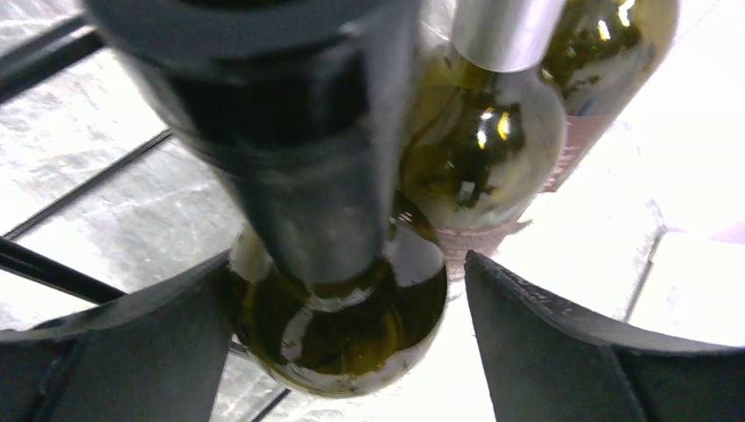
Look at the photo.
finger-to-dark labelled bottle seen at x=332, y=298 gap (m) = 0.04
